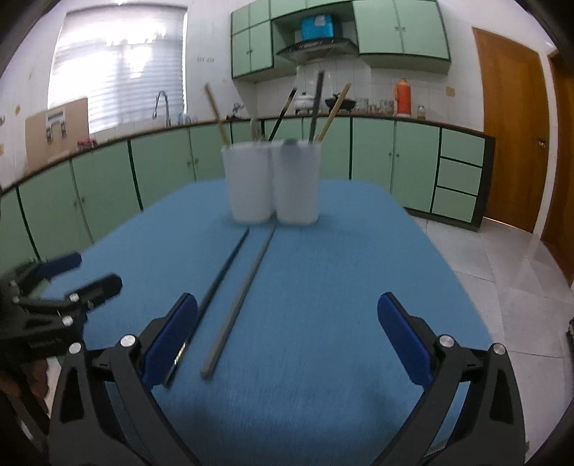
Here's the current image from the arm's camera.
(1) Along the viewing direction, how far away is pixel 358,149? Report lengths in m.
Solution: The depth is 1.629 meters.
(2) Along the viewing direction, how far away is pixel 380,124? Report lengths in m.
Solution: The depth is 1.428 meters.
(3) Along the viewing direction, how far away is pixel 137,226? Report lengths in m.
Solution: The depth is 0.362 meters.
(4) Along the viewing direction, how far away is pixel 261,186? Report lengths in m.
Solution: The depth is 0.325 meters.
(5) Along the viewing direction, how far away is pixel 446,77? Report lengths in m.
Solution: The depth is 1.234 meters.
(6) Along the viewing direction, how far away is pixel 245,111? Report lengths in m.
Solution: The depth is 2.371 meters.
